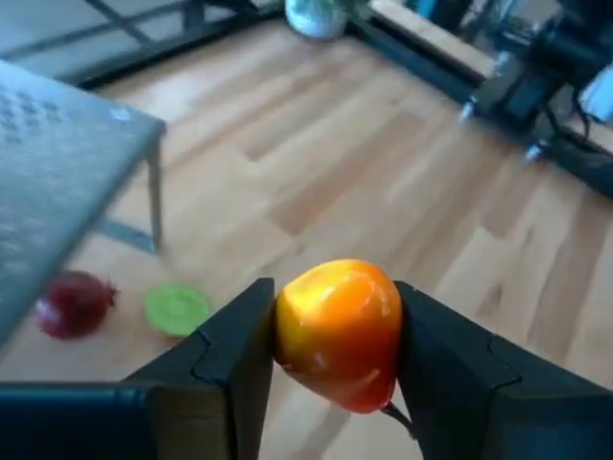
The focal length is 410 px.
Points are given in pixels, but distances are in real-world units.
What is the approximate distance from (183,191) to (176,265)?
0.083 m

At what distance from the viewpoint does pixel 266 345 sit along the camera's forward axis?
3.45 inches

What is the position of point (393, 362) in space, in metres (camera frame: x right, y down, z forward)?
(0.019, 0.029, 0.090)

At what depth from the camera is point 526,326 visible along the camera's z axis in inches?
15.89

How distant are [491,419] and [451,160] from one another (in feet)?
1.674

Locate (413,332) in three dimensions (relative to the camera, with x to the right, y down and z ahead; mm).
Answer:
(22, 21, 85)

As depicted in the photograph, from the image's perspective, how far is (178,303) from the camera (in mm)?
297

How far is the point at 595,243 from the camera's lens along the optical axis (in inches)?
19.89

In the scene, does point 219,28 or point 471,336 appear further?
point 219,28

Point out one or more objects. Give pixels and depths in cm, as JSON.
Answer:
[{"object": "maroon fruit", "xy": [73, 307], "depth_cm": 26.8}, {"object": "small orange fruit", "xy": [337, 329], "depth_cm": 8.1}]

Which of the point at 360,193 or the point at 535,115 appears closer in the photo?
the point at 360,193

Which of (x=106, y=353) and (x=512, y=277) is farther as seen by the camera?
(x=512, y=277)

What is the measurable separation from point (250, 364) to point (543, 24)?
59.7 centimetres

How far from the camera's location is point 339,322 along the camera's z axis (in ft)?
0.267

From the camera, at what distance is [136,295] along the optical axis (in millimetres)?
323

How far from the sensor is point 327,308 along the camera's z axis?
0.271 feet

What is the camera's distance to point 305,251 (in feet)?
1.282

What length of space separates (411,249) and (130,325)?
272mm
